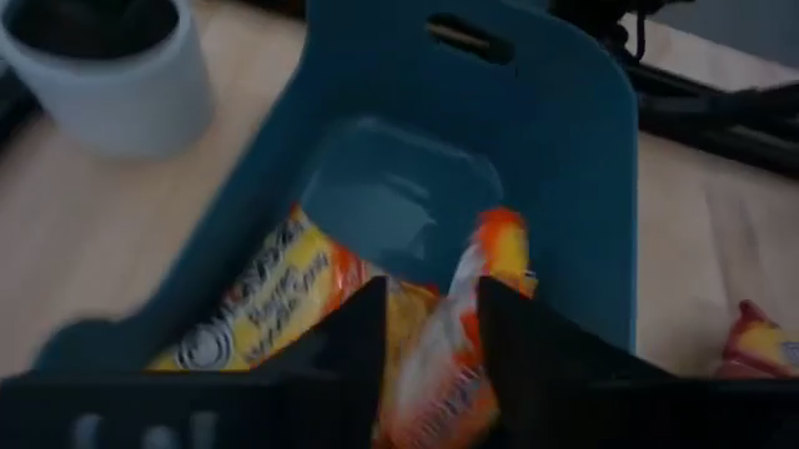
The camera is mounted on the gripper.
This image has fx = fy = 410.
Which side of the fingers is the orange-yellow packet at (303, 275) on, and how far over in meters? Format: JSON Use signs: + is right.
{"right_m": -0.059}
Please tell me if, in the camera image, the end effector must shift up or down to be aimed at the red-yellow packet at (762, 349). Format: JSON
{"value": "down"}
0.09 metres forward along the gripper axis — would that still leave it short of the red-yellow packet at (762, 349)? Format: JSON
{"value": true}
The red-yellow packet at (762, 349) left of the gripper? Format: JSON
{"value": false}
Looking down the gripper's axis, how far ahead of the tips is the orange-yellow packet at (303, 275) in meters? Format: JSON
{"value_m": 0.082}
